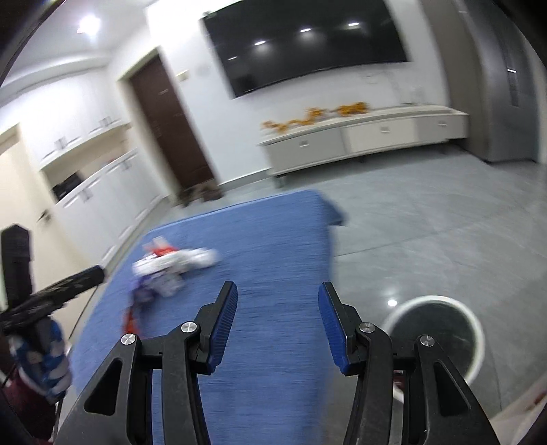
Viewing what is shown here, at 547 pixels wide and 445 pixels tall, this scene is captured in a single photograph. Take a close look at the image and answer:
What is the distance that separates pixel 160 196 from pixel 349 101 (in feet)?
8.48

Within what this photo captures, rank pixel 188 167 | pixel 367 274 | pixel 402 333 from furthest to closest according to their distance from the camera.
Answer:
pixel 188 167
pixel 367 274
pixel 402 333

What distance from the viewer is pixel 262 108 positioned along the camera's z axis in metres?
1.53

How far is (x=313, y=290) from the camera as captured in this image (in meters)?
0.26

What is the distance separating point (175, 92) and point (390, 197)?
2.58 m

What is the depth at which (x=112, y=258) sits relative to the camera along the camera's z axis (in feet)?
5.60

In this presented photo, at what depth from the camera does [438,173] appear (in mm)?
1099

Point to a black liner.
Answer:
(454, 330)

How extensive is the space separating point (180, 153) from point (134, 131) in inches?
30.18

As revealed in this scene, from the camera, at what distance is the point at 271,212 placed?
44.7 cm

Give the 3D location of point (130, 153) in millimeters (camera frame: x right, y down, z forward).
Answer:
(-1886, -1020, 2086)

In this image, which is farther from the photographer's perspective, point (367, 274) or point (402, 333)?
point (367, 274)

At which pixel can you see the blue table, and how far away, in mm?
(273,239), 370 mm

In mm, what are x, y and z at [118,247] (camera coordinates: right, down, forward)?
(-1717, 152, 1812)

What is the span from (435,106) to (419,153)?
47.9 centimetres

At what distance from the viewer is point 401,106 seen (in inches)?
51.51

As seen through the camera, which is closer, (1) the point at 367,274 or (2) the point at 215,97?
(1) the point at 367,274

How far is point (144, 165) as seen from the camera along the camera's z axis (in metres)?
2.33

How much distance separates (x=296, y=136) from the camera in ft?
4.56
